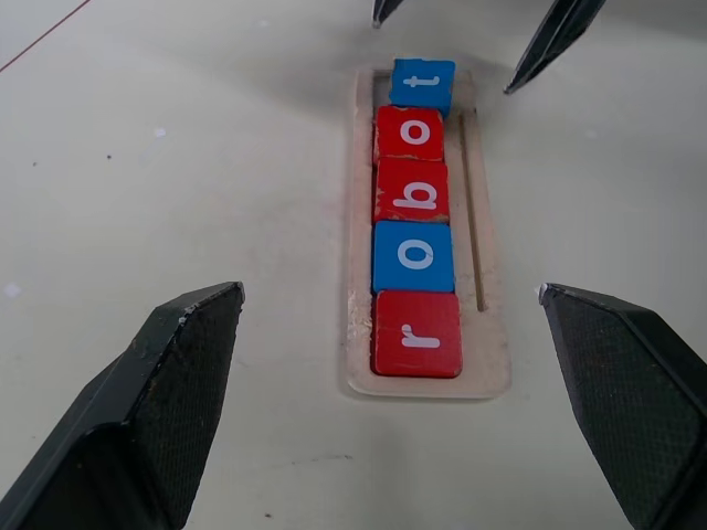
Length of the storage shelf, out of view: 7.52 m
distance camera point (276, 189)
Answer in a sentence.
It's about 0.192 m away.
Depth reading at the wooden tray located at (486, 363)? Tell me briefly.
0.159 m, roughly.
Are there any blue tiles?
Yes, some of the tiles are blue.
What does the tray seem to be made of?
The tray seems to be made of wood.
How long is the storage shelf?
The storage shelf is 7.52 m long.
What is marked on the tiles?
White lowercase letters
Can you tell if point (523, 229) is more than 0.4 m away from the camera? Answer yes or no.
No.
